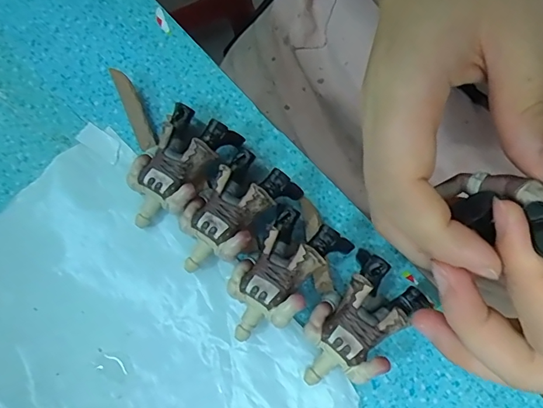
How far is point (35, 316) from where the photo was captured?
20.1 centimetres

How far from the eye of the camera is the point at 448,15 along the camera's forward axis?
145mm

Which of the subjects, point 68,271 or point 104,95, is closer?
point 68,271

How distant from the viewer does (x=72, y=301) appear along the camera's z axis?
8.02 inches

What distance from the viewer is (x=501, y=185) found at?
0.155m

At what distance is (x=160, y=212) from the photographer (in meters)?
0.212

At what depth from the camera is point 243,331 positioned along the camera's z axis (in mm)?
190

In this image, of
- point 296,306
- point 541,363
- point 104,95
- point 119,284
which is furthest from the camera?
point 104,95

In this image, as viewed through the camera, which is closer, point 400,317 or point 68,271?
point 400,317

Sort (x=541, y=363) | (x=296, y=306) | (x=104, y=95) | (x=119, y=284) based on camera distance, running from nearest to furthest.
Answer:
(x=541, y=363) < (x=296, y=306) < (x=119, y=284) < (x=104, y=95)

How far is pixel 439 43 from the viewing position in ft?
0.471

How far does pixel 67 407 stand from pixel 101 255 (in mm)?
66

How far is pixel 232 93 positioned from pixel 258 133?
0.027 meters

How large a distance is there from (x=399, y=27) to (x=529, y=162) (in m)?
0.063

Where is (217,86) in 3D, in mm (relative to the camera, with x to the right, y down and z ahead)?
(-29, -62, 235)

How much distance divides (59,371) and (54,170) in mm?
94

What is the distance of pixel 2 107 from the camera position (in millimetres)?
227

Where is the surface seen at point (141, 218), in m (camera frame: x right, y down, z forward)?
(-0.061, 0.007, 0.208)

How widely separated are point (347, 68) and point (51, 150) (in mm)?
211

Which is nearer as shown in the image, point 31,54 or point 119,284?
point 119,284

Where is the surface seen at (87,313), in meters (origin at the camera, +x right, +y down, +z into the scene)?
(-0.084, 0.050, 0.202)

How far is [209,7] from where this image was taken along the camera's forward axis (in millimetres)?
908

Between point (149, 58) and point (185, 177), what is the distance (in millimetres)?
78
